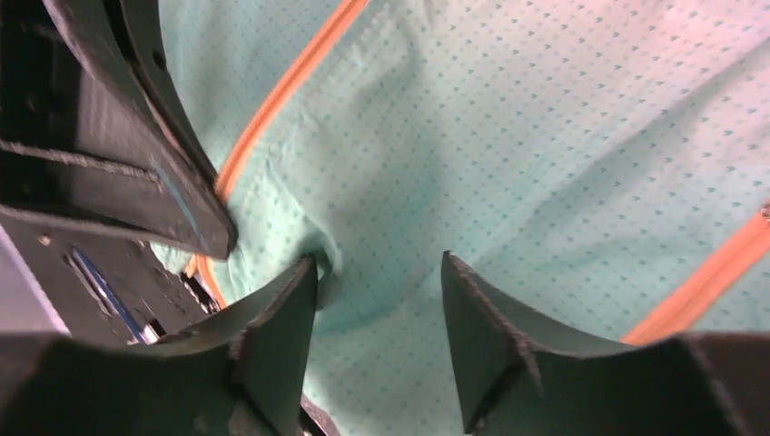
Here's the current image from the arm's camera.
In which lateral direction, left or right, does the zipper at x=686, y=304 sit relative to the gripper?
Right.
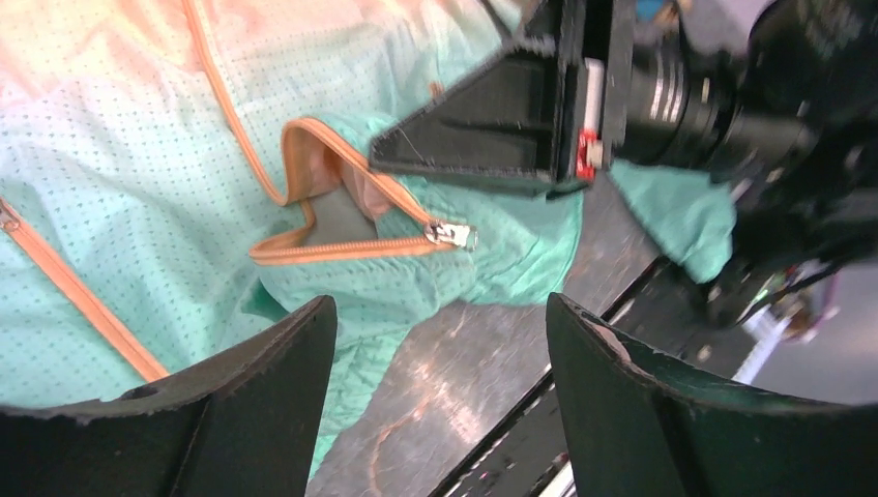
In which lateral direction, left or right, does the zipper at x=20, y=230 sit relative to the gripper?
Left.
